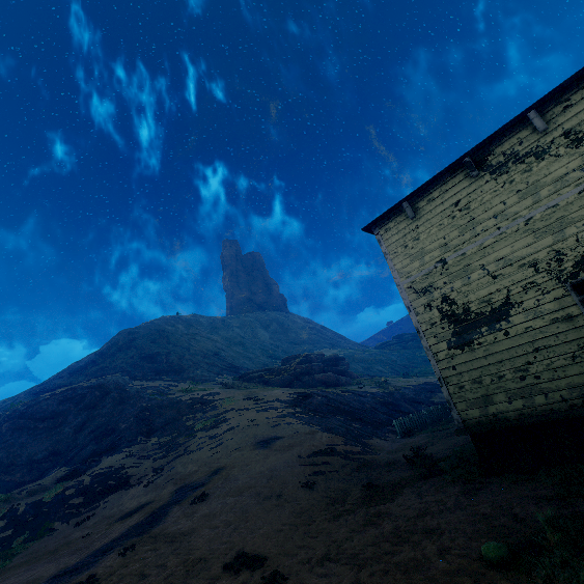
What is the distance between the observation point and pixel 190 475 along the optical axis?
13.6 metres

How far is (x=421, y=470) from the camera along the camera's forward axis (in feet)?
33.1

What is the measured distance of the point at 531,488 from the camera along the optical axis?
6415mm

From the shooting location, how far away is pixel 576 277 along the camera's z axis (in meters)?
7.06

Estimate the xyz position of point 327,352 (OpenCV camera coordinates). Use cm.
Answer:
(670, 1196, 6558)

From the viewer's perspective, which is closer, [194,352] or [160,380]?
[160,380]

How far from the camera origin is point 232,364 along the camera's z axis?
4351 cm

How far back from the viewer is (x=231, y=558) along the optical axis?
639 centimetres

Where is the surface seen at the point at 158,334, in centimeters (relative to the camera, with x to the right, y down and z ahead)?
(-1940, 622, 4685)

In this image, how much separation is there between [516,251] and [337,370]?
31787 millimetres

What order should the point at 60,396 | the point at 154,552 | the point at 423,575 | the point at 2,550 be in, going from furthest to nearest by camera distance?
the point at 60,396 → the point at 2,550 → the point at 154,552 → the point at 423,575

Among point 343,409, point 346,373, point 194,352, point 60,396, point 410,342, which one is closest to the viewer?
point 343,409

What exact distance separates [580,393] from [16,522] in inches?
890

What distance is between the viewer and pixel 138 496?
1367 cm

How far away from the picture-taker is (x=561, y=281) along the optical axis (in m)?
7.22

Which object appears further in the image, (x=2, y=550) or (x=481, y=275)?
(x=2, y=550)

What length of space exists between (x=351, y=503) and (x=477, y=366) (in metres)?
4.62

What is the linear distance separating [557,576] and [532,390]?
15.3 ft

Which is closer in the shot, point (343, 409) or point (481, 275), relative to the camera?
point (481, 275)

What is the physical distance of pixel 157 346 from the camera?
42.5m

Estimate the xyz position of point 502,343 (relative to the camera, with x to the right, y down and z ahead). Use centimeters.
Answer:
(482, 121, 789)

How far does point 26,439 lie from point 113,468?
12394 millimetres

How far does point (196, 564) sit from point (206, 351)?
40256 mm
